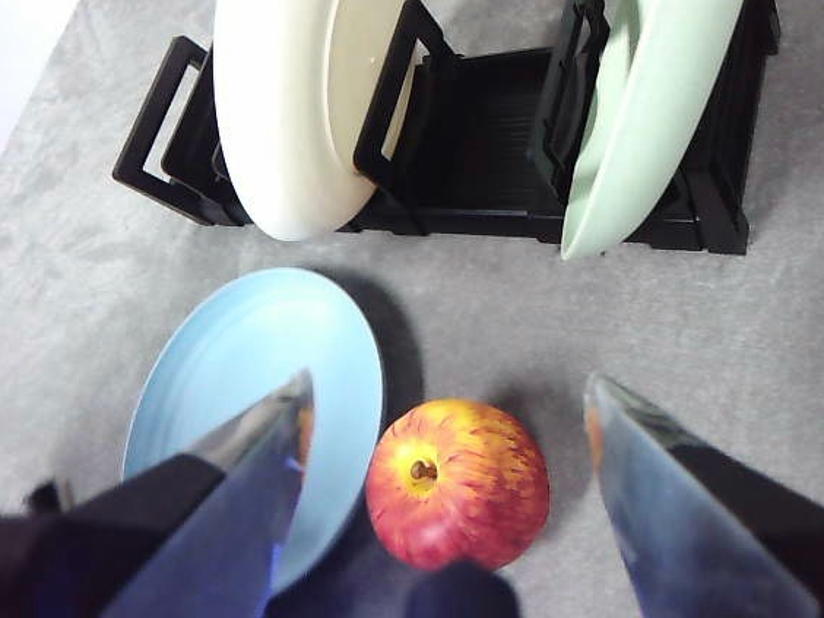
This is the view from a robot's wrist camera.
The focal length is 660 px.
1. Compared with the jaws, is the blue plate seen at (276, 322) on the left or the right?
Left.
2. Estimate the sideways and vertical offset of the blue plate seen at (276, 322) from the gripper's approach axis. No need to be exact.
11 centimeters to the left and 12 centimeters down.
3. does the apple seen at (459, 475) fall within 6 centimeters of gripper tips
No.
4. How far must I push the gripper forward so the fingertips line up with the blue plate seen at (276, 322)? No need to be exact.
27 centimeters.
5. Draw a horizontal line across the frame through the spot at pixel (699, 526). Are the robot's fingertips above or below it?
Above.
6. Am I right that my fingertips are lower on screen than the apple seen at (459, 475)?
No.
